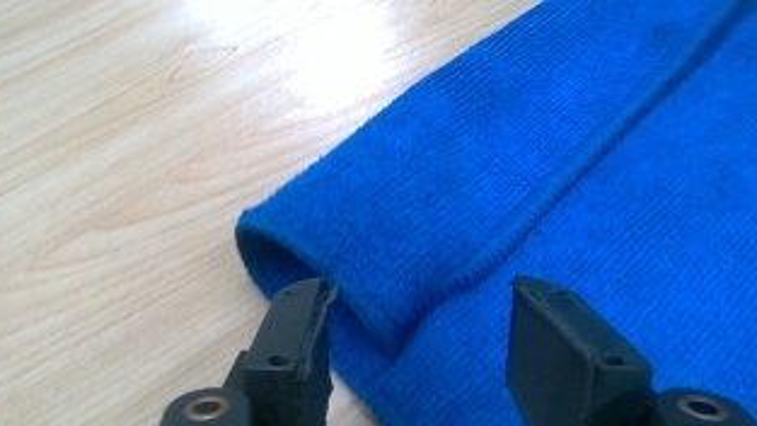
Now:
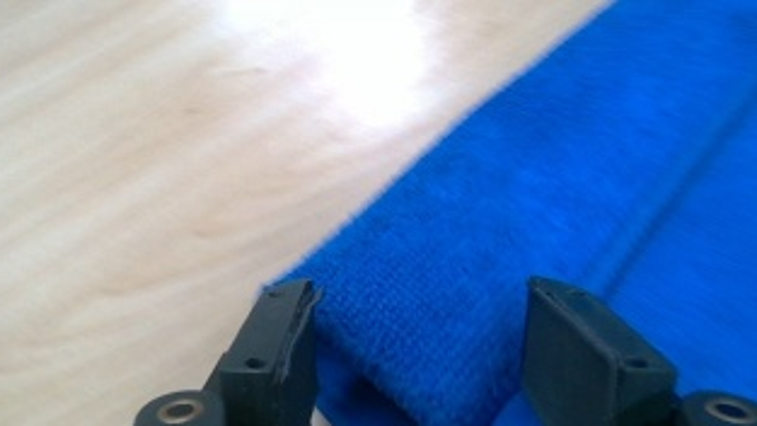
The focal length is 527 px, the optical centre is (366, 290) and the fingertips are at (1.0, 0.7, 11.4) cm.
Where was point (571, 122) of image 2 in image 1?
[504, 105]
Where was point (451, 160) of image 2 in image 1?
[406, 116]
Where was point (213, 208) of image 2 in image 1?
[192, 159]
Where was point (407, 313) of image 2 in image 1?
[361, 229]
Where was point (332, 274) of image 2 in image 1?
[300, 199]
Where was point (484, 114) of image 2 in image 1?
[435, 84]
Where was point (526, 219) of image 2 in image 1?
[461, 174]
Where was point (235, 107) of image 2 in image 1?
[211, 77]
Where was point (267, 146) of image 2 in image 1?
[240, 109]
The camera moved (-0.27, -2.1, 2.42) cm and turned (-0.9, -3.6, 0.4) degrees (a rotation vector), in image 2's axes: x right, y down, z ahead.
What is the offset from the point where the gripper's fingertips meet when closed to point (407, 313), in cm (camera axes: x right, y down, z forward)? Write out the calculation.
Match in image 1: (361, 229)
Lens distortion: small
Without the rotation = (361, 229) rotated by (0.9, 3.6, -0.4) degrees = (394, 220)
Parallax in y = 220 − 313 = -93 px
Pixels from centre = 220 − 290 = -70 px
Depth = (focal length × move down − pixels from centre × move ahead) / parallax = (527 × (-2.1) − (-70) × 2.42) / (-93) = (-1106.7 − (-169.4)) / (-93) = -937.3 / (-93) = 10.1 cm
Right of the camera = (x − centre x) × depth / focal length = (407 − 366) × 10.1 / 527 = 0.8 cm
Down from the camera = (y − centre y) × depth / focal length = (313 − 290) × 10.1 / 527 = 0.4 cm
From the fingertips = (right, down, depth) − fingertips = (0.8, 0.4, 10.1) − (1.0, 0.7, 11.4) = (-0.2, -0.3, -1.3) cm
Between the fingers? yes
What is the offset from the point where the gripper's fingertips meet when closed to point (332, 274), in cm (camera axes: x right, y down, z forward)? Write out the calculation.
Match in image 1: (300, 199)
Lens distortion: small
Without the rotation = (300, 199) rotated by (0.9, 3.6, -0.4) degrees = (333, 191)
Parallax in y = 191 − 274 = -83 px
Pixels from centre = 191 − 290 = -99 px
Depth = (focal length × move down − pixels from centre × move ahead) / parallax = (527 × (-2.1) − (-99) × 2.42) / (-83) = (-1106.7 − (-239.58)) / (-83) = -867.12 / (-83) = 10.4 cm
Right of the camera = (x − centre x) × depth / focal length = (332 − 366) × 10.4 / 527 = -0.7 cm
Down from the camera = (y − centre y) × depth / focal length = (274 − 290) × 10.4 / 527 = -0.3 cm
From the fingertips = (right, down, depth) − fingertips = (-0.7, -0.3, 10.4) − (1.0, 0.7, 11.4) = (-1.7, -1.0, -1.0) cm
Between the fingers? maybe
